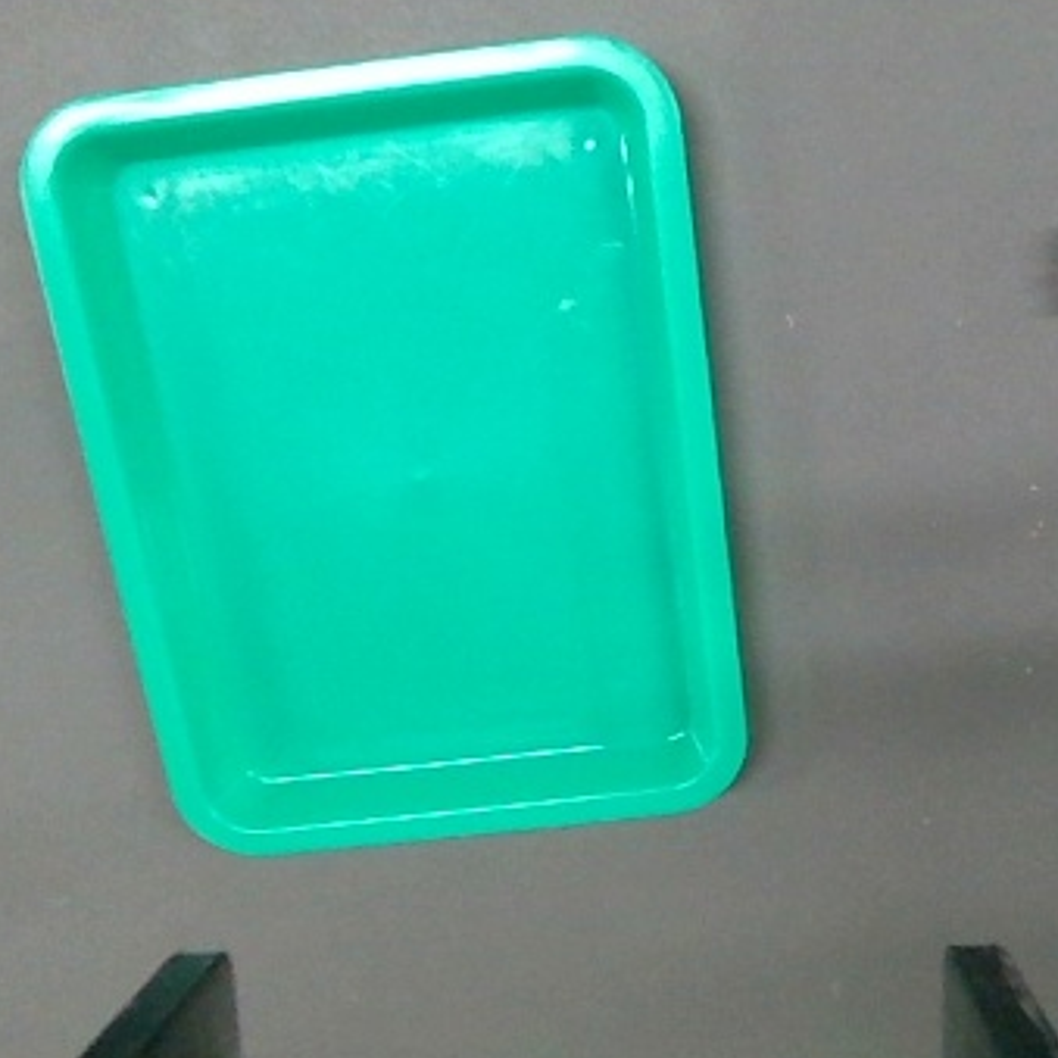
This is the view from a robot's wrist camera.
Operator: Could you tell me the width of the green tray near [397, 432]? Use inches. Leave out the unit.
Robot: 10.4
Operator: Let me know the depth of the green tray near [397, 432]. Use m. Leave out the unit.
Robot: 0.531
